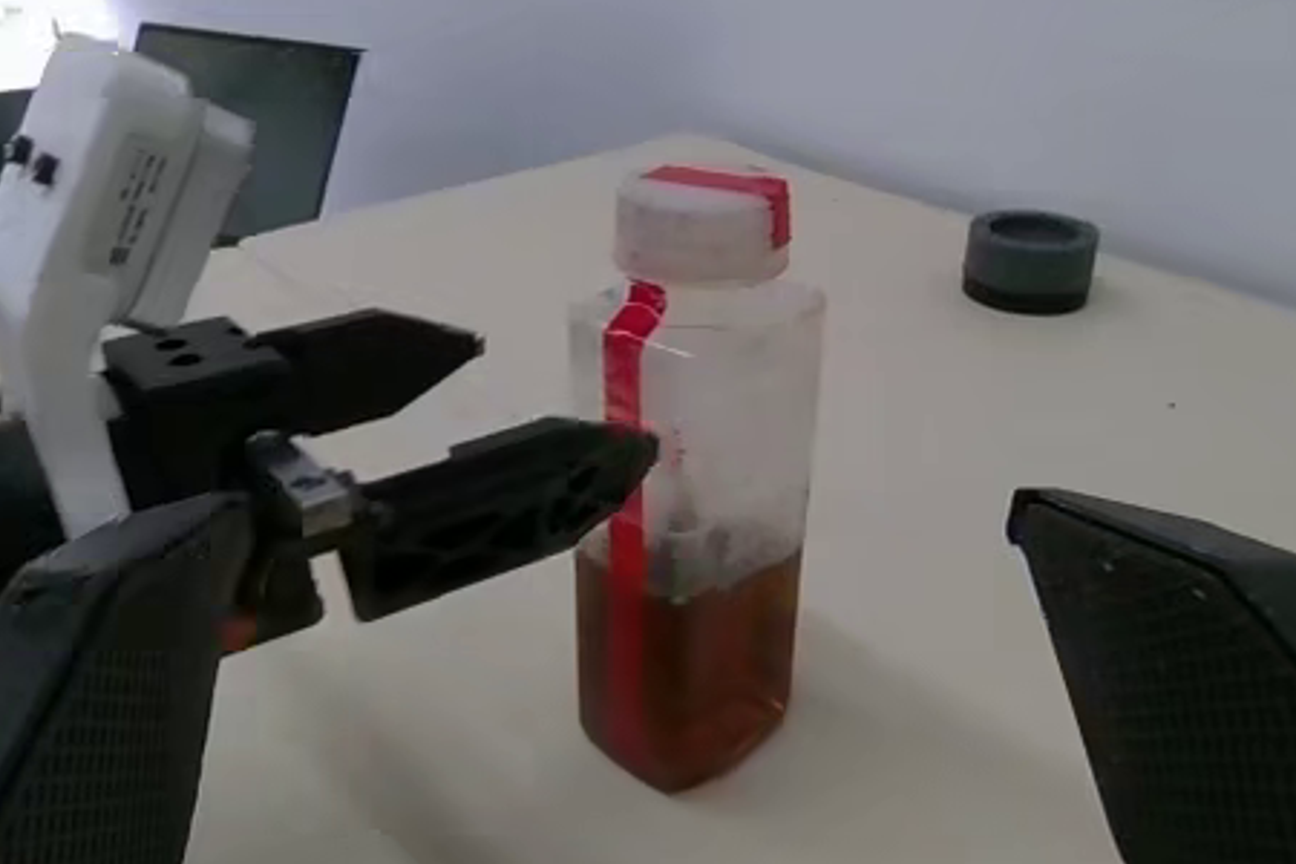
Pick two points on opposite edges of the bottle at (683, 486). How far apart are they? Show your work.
Physical size ≈ 16.1 cm
Edges: (659, 787), (710, 167)
Size in pixels = √((710 - 659)² + (787 - 167)²) = 622 px
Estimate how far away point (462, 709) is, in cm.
33.9
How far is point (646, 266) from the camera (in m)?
0.258
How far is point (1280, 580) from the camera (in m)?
0.074
